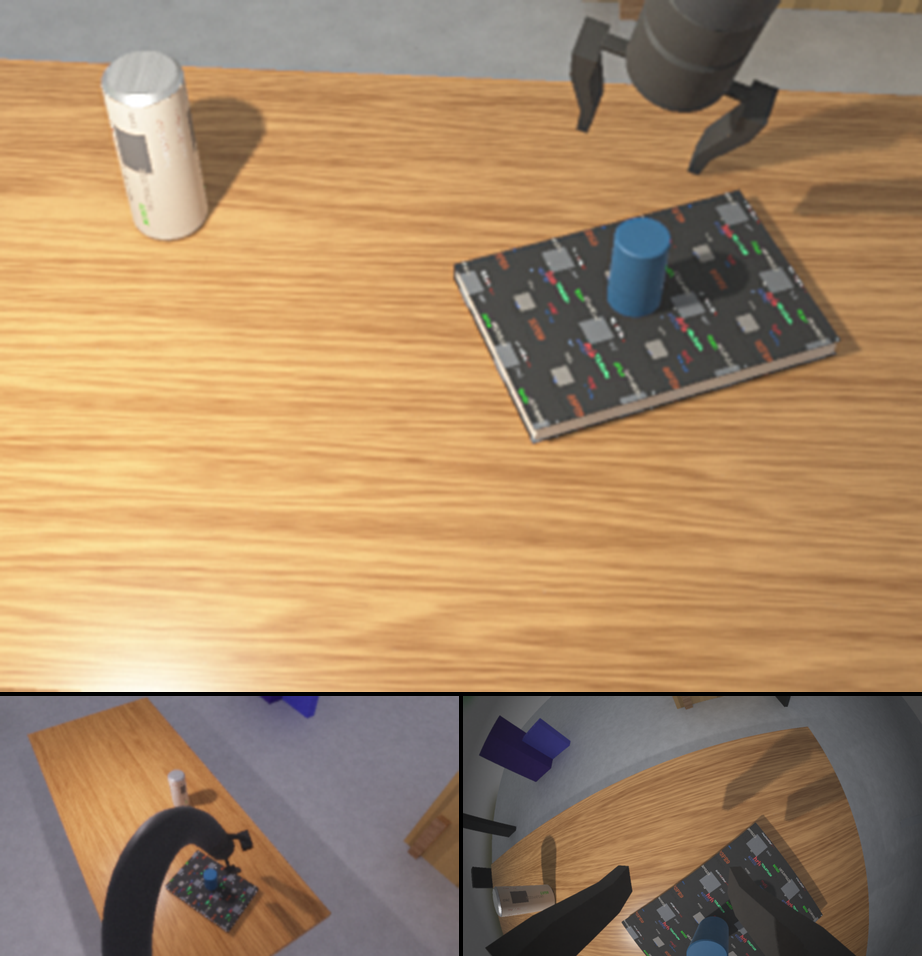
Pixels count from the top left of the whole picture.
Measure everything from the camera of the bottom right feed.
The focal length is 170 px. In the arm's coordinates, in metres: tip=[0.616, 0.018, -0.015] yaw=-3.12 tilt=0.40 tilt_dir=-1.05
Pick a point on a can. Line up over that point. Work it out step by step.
Can: pixel (523, 899)
Where the gripper would land: (697, 871)
Gap right in the picture ≈ -0.292 m
Gap up in the picture ≈ -0.078 m
Picture right, in the arm's axes = (cos(yaw), sin(yaw)) = (cos(-3.12), sin(-3.12)) = (-1.000, -0.022)
Picture up, in the arm's axes = (-sin(yaw), cos(yaw)) = (0.022, -1.000)
Move = gap right * picture right + gap up * picture up = -0.292 * (-1.000, -0.022) + (-0.078) * (0.022, -1.000) = (0.290, 0.084) m
Goal = tip + move = (0.616, 0.018) + (0.290, 0.084) = (0.906, 0.102) m
Distance to move = sqrt(0.290^2 + 0.084^2) = 0.302 m
Lined up already (within 0.02 m)? 0.302 >= 0.02, so no
